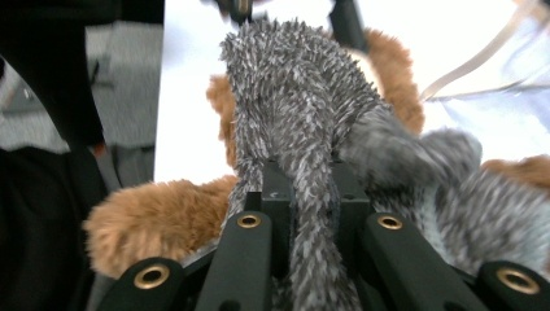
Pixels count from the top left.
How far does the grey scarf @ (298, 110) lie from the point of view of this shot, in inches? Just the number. 3.8
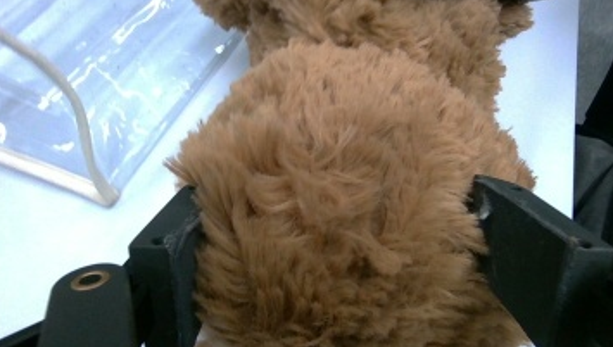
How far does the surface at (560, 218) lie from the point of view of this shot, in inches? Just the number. 2.8
